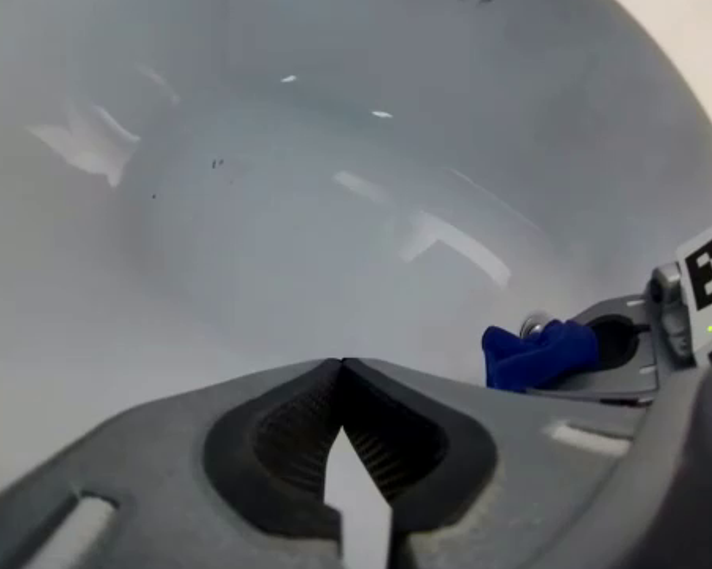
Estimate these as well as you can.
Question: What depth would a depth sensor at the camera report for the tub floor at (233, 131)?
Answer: approximately 253 millimetres

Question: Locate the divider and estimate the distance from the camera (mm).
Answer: This photo doesn't show any divider.

